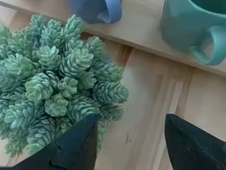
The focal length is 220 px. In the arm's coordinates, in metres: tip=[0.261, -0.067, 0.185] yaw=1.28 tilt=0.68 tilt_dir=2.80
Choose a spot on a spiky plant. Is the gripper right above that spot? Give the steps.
Spiky plant: pixel (48, 80)
Going straight down, the gripper lands at: (117, 148)
Gap right in the picture ≈ -0.061 m
Gap up in the picture ≈ 0.043 m
Picture right, in the arm's axes = (cos(yaw), sin(yaw)) = (cos(1.28), sin(1.28)) = (0.287, 0.958)
Picture up, in the arm's axes = (-sin(yaw), cos(yaw)) = (-0.958, 0.287)
Move = gap right * picture right + gap up * picture up = -0.061 * (0.287, 0.958) + 0.043 * (-0.958, 0.287) = (-0.059, -0.046) m
Goal = tip + move = (0.261, -0.067) + (-0.059, -0.046) = (0.202, -0.113) m
Distance to move = sqrt((-0.059)^2 + (-0.046)^2) = 0.075 m
Lined up (within 0.02 m)? 0.075 >= 0.02, so no
